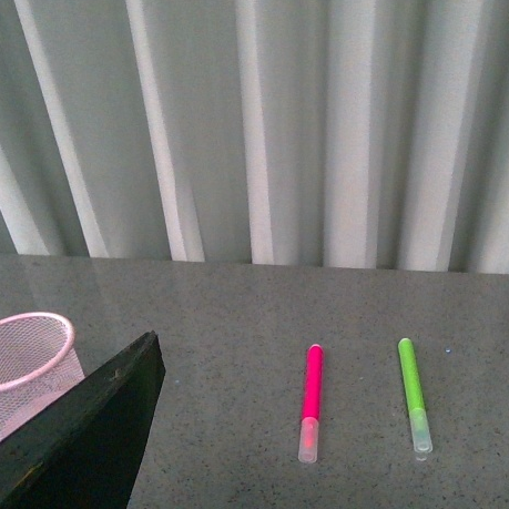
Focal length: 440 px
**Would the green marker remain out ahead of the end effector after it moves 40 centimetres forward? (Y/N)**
N

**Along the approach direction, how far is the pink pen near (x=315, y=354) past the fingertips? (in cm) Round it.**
27

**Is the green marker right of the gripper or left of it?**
right

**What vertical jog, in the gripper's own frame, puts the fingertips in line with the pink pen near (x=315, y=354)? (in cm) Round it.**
down: 26

